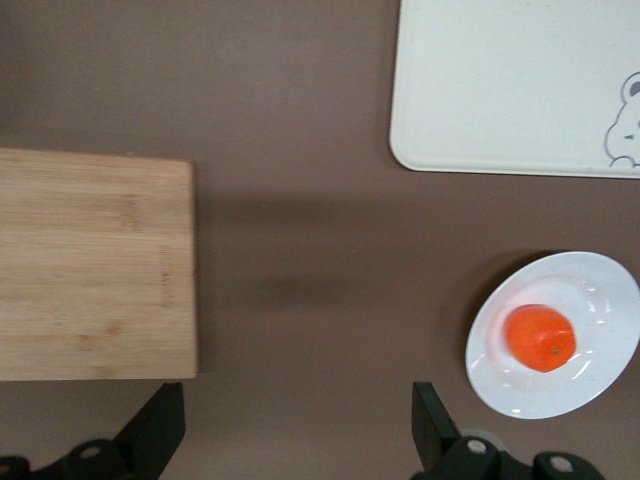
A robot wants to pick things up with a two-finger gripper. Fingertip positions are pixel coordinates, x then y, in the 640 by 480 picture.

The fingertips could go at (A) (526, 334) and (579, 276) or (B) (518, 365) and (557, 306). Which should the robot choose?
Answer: B

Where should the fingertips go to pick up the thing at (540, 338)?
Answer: [[511, 363], [562, 306]]

